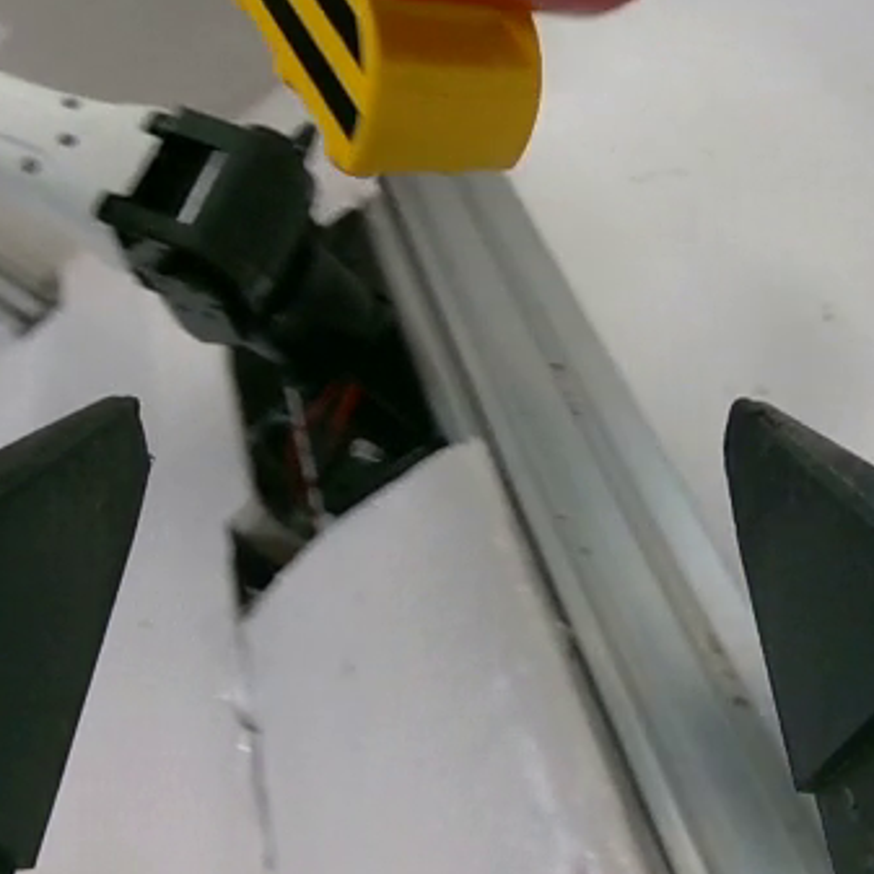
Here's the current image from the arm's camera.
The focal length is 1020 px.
Query: Forward gap along the gripper's axis between gripper tips and the yellow lego located at <411, 86>? Report lengths in centimeters. Roughly is fine. Just the number.
Result: 2
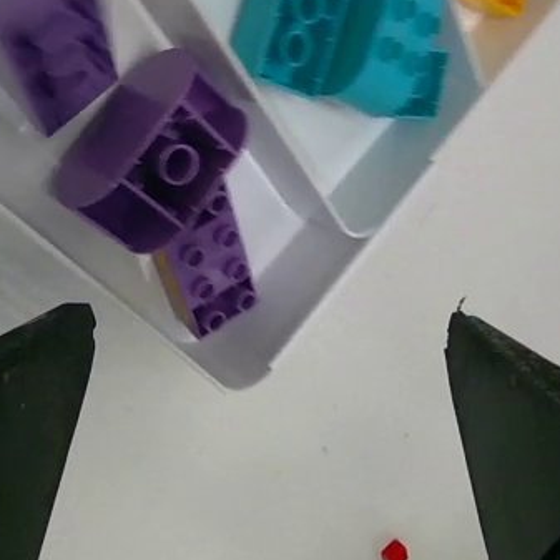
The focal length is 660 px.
Query: Forward gap along the gripper's axis between gripper tips and the purple brick located at <47, 19>? Report lengths in centimeters. Roughly is fine. Just the number.
Result: 8
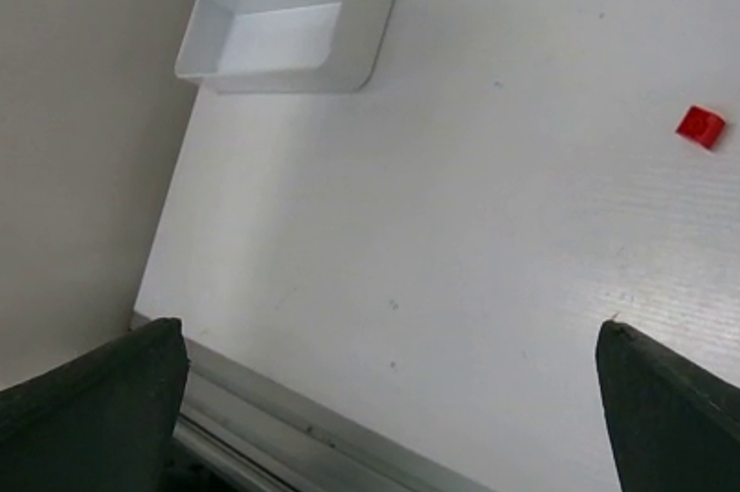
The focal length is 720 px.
Query: Forward gap along the gripper's axis between gripper tips and the tiny red brick located at <700, 123>? Report lengths in centimeters. Roughly is fine. Just the number.
Result: 19
